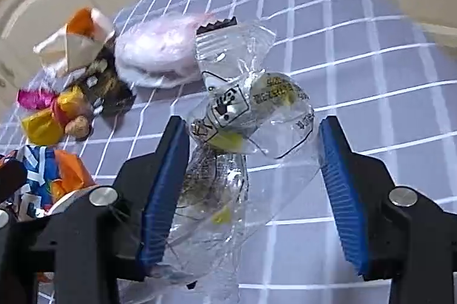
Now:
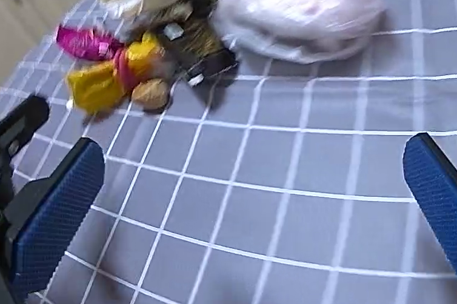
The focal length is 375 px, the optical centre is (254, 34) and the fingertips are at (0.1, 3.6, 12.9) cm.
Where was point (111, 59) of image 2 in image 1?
[50, 106]
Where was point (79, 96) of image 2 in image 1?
[31, 135]
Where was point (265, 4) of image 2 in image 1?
[136, 50]
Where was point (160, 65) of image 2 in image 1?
[82, 106]
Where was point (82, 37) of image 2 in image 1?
[34, 95]
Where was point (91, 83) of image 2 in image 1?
[38, 125]
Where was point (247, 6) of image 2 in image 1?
[127, 54]
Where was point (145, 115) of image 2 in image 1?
[76, 143]
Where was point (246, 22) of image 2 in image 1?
[130, 65]
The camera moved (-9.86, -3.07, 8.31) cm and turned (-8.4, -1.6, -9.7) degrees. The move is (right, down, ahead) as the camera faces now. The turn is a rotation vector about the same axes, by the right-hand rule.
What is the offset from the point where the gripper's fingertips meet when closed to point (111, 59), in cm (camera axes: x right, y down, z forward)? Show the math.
Same point in image 1: (50, 106)
Lens distortion: too large to triangulate
Depth: about 28.5 cm
Right of the camera: about -11.5 cm
Down from the camera: about 2.0 cm
Offset = (right, down, depth) - fingertips = (-11.5, 2.0, 28.5) - (0.1, 3.6, 12.9) = (-11.6, -1.6, 15.6) cm
Between the fingers? no
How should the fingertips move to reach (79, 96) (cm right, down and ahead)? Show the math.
Same point in image 1: (31, 135)
Lens distortion: too large to triangulate
Depth: about 25.9 cm
Right of the camera: about -13.2 cm
Down from the camera: about 4.7 cm
Offset = (right, down, depth) - fingertips = (-13.2, 4.7, 25.9) - (0.1, 3.6, 12.9) = (-13.3, 1.1, 13.0) cm
Between the fingers? no
